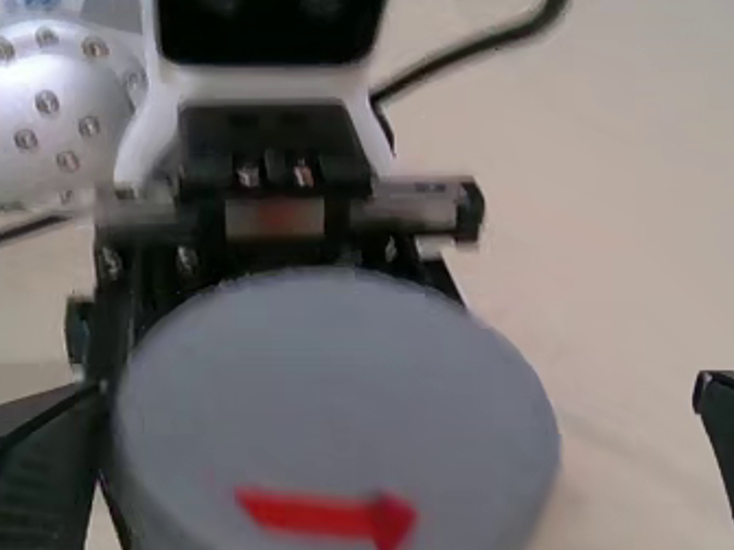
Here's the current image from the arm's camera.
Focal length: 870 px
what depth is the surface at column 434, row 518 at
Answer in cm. Approx. 8.4cm
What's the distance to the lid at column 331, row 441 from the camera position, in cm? Approx. 9.0cm
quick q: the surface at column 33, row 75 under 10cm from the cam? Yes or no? No
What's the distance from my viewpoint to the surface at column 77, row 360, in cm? Approx. 17.1cm
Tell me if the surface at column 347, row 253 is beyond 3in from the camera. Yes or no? Yes
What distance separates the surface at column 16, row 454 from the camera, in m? Approx. 0.074m
